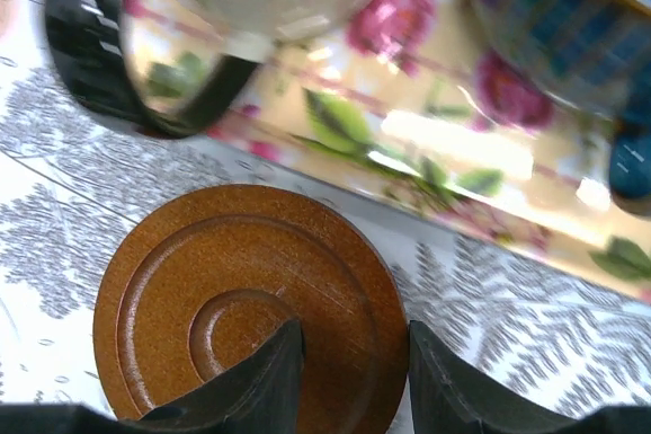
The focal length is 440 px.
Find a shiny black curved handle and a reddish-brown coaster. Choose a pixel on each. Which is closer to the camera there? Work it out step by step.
Shiny black curved handle: pixel (83, 28), depth: about 7.1 cm
Reddish-brown coaster: pixel (229, 262), depth: about 14.6 cm
Comparison: 7.1 < 14.6
Answer: shiny black curved handle
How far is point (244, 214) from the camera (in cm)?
14.2
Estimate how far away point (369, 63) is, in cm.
14.0
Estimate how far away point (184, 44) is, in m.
0.144
